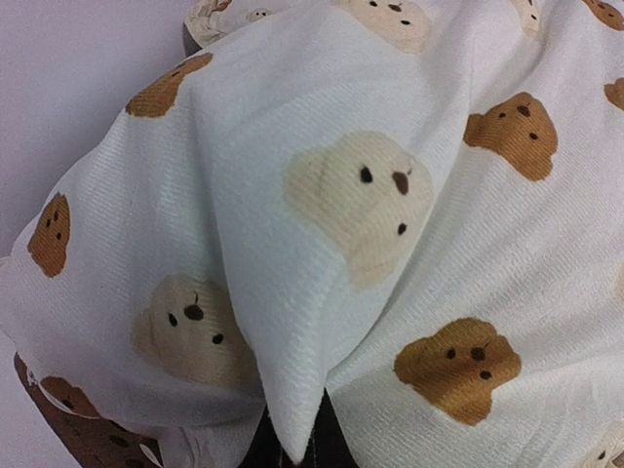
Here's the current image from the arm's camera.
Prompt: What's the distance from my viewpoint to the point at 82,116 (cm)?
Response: about 35.5 centimeters

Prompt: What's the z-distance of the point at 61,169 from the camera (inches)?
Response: about 14.3 inches

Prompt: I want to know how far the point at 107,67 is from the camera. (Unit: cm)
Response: about 34.9 centimeters

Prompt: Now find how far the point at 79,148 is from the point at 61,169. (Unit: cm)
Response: about 3.7 centimeters

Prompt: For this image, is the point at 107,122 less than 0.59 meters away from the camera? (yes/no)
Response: yes

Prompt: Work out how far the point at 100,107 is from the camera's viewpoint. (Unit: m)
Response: about 0.374 meters

